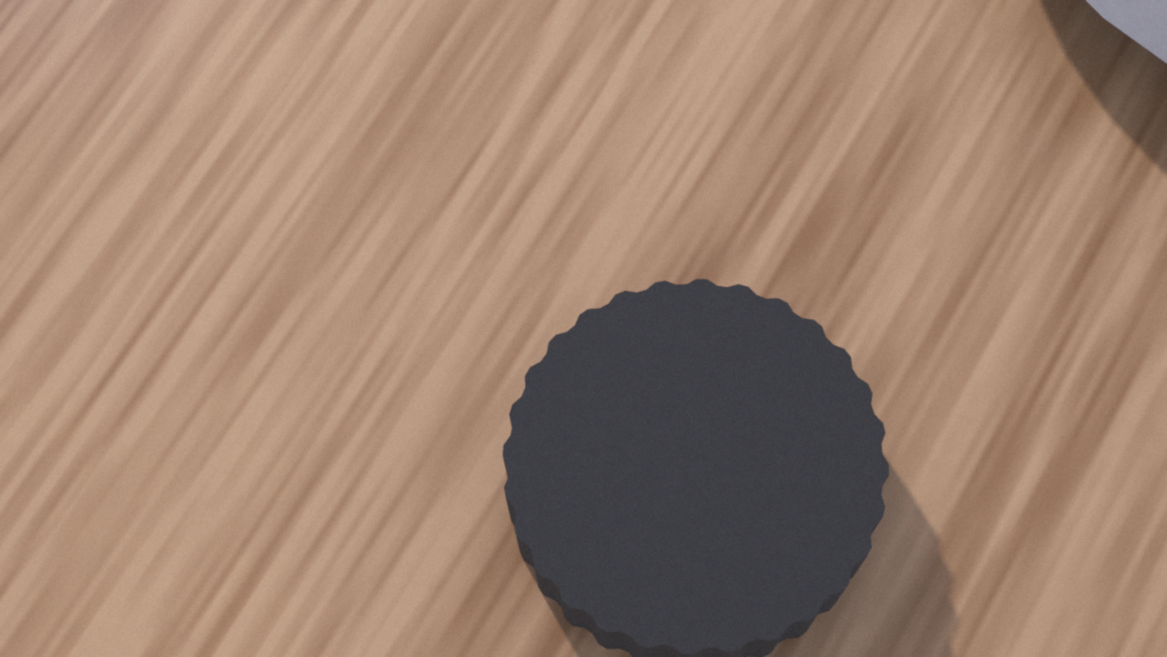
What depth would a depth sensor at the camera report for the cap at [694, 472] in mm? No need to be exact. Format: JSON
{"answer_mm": 267}
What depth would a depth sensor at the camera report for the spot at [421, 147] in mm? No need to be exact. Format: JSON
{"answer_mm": 302}
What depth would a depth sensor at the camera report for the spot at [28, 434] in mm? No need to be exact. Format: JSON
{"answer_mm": 287}
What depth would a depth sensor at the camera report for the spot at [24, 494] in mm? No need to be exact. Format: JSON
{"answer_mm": 284}
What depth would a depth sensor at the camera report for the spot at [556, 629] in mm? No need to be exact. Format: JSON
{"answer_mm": 276}
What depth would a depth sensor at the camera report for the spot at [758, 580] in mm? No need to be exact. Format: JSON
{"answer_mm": 261}
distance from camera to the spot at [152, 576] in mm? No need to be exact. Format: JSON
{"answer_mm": 279}
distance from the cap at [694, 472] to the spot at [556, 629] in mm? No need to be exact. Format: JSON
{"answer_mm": 34}
